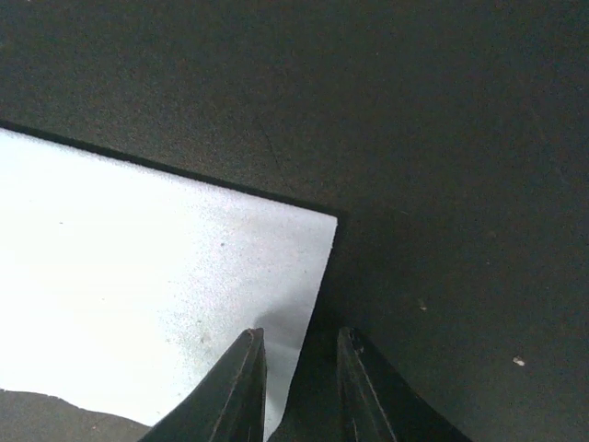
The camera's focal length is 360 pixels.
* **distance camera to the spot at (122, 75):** 96 mm
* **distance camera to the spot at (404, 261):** 94 mm
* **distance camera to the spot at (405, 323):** 95 mm
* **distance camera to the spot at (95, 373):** 101 mm
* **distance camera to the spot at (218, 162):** 96 mm
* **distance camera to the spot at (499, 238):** 93 mm
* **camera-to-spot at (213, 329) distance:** 98 mm
